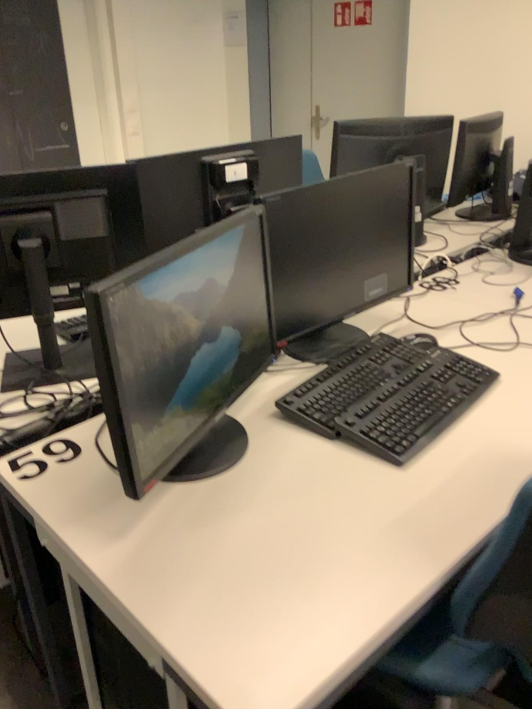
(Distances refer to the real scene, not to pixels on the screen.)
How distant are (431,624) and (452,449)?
0.33m

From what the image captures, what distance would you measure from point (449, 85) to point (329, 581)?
3212 millimetres

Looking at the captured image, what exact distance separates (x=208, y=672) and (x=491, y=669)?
590 mm

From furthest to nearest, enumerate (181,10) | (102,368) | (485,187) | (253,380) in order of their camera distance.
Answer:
(181,10), (485,187), (253,380), (102,368)

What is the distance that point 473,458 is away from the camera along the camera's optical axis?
1.24m

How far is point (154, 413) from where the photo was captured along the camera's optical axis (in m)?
1.06

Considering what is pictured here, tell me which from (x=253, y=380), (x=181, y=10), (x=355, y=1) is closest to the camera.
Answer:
(x=253, y=380)

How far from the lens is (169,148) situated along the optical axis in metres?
4.64

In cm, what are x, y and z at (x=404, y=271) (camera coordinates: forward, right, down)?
(180, 39, -23)

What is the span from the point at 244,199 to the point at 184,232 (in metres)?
0.19

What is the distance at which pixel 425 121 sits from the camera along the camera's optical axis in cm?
258

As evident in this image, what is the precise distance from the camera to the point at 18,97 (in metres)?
3.85

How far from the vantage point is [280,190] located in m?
1.56

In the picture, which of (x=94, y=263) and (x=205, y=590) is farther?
(x=94, y=263)

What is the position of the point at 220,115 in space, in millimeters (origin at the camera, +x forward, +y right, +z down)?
(4886, -350, -1849)

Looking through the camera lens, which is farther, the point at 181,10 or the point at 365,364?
the point at 181,10

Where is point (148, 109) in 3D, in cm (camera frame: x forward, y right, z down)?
(437, -81, -170)

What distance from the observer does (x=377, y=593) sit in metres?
0.95

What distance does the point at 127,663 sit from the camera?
1.21 meters

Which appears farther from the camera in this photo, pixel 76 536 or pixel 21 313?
pixel 21 313

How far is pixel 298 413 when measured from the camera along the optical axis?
1.36m

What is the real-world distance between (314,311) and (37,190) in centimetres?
72

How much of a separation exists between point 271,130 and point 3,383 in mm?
3704
